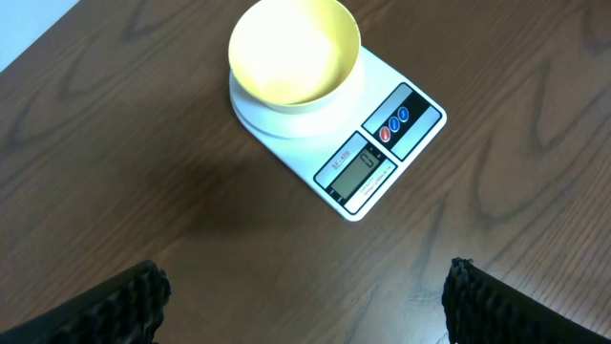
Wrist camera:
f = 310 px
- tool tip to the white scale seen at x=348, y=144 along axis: 22.3 centimetres
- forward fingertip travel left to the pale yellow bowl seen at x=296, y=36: 28.2 centimetres
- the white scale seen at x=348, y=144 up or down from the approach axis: down
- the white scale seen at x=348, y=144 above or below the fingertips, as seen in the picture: above
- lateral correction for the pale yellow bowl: left 1.2 centimetres
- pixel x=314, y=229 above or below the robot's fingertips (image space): above
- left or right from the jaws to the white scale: right
